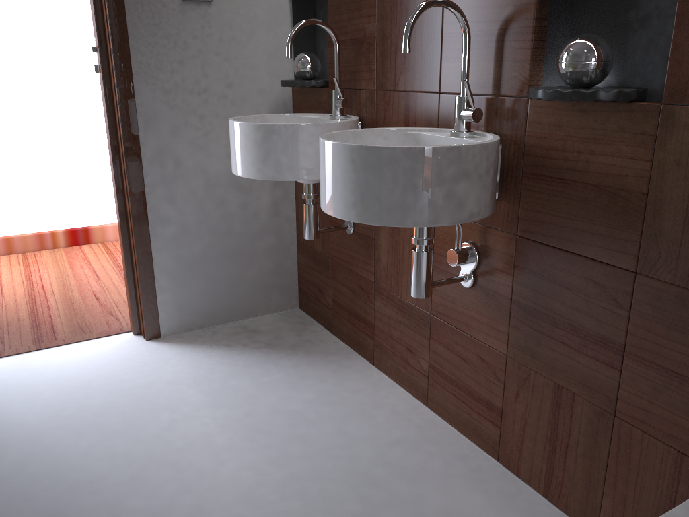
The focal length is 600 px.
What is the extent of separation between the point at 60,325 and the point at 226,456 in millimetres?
1230

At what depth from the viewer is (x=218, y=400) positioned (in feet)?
6.32

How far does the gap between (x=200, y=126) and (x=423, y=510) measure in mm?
1546

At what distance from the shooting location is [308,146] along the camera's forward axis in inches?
68.6

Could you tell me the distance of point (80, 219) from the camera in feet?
11.8

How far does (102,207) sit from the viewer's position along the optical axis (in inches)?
144

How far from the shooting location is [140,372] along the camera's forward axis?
2.11 metres

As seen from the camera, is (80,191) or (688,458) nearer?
(688,458)

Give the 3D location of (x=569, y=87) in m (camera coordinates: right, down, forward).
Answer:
(0.47, -0.36, 1.25)

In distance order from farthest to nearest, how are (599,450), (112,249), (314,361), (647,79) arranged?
1. (112,249)
2. (314,361)
3. (599,450)
4. (647,79)

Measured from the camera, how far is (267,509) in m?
1.45

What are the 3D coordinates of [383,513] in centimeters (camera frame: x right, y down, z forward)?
(9, 61, 143)

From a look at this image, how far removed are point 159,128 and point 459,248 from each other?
48.7 inches

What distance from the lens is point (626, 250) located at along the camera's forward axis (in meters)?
1.17

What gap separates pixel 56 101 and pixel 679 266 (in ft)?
10.9

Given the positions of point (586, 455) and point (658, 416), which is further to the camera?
point (586, 455)

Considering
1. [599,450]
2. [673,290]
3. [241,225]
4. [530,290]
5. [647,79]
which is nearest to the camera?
[673,290]

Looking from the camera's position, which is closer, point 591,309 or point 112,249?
point 591,309

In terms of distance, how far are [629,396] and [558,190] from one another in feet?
1.48

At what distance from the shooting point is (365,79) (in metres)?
1.89

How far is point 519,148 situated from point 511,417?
2.24ft

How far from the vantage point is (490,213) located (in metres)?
1.33

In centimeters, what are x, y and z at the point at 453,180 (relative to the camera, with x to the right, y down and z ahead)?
(22, -16, 123)
